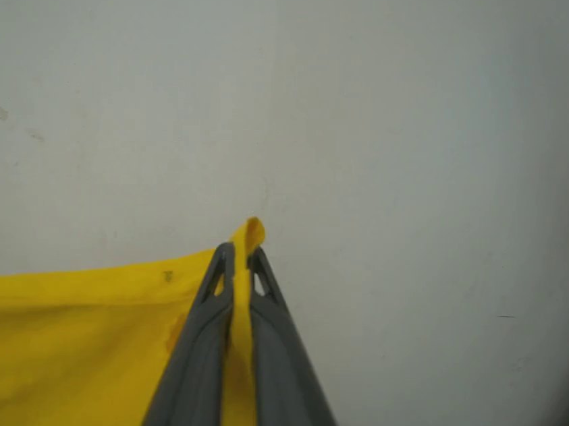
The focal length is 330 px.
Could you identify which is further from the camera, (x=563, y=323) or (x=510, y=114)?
(x=563, y=323)

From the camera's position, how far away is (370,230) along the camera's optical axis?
1.742 ft

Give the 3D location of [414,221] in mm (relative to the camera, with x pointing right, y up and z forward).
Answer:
(197, -13, 538)

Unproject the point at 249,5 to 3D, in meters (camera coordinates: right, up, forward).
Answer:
(-0.047, 0.276, 0.434)

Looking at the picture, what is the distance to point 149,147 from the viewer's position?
0.46m

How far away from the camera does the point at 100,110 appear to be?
1.428 feet

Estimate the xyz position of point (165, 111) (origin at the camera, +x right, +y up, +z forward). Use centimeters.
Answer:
(-16.8, 14.3, 44.9)

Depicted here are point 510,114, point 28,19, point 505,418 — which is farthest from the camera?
point 505,418

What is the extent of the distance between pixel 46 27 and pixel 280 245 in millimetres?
446

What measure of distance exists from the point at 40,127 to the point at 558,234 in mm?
826

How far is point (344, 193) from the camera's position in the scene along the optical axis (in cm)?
50.9

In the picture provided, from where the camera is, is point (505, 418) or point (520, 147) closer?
point (520, 147)

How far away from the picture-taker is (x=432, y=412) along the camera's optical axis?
0.69 m

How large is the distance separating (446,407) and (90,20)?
0.91m

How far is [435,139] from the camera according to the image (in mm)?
507

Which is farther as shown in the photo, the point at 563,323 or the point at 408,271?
the point at 563,323

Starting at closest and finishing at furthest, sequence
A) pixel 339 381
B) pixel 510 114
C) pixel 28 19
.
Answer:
pixel 28 19 → pixel 510 114 → pixel 339 381

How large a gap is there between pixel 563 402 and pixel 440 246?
0.53 meters

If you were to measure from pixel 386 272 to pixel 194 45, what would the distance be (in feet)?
1.46

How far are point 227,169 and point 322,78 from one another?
0.602 feet

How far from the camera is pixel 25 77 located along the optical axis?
40.9cm

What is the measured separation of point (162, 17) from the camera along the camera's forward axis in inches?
16.61

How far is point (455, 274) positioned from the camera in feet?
1.91
